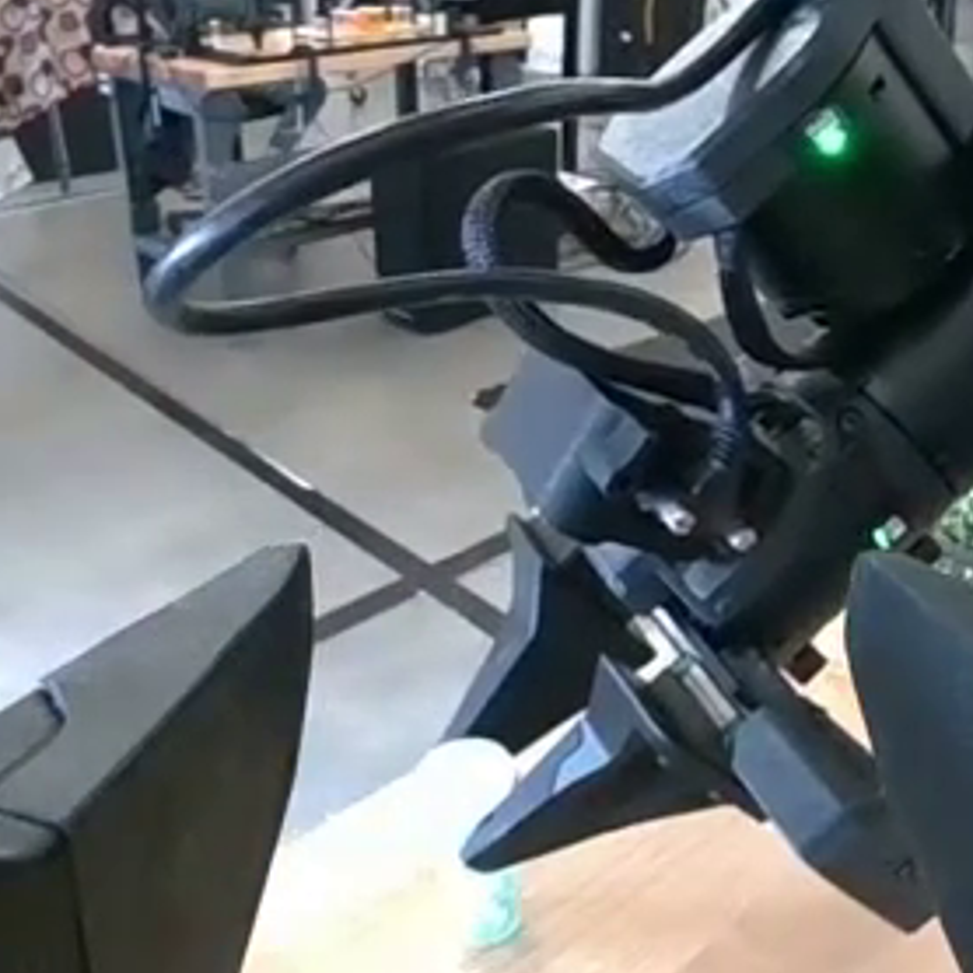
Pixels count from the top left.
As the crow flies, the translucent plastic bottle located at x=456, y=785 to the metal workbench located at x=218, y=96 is 362.6 cm.
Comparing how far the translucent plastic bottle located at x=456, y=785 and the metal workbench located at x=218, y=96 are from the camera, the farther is the metal workbench.
